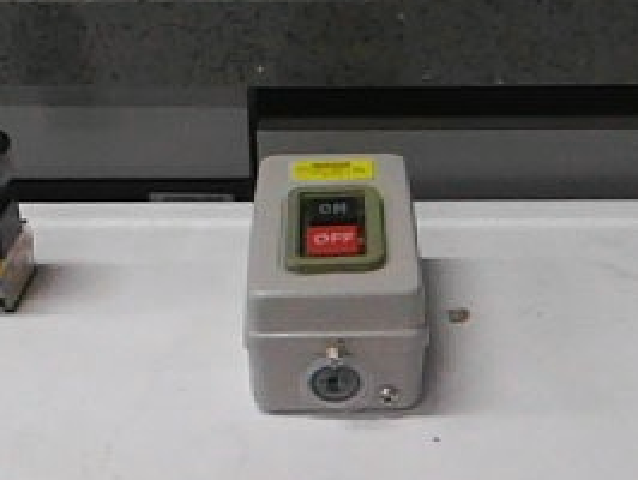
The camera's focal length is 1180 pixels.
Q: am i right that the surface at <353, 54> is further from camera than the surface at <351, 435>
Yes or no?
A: yes
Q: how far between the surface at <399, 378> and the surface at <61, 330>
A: 135 millimeters
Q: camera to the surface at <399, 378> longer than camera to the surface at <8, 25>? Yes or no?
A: no
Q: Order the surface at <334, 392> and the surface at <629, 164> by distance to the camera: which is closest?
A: the surface at <334, 392>
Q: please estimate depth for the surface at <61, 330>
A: 437 millimeters
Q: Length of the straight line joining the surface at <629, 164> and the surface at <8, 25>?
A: 266 millimeters
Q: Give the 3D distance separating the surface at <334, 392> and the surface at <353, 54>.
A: 156 millimeters
